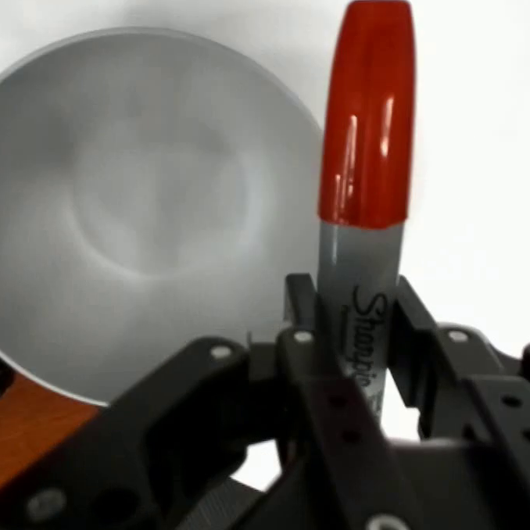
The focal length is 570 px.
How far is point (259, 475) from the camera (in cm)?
39.0
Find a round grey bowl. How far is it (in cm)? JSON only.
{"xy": [127, 226], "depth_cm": 30.1}
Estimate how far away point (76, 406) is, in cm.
125.5
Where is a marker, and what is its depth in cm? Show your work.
Pixel: (370, 102)
Edge pixels: (319, 201), (406, 209)
Size in the image = sqrt((406 - 319)^2 + (209 - 201)^2) = 87 px
Physical size ≈ 2.1 cm
Depth = focal length * physical size / size in the image = 570 * 2.1 / 87 = 13.8 cm
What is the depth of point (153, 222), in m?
0.302
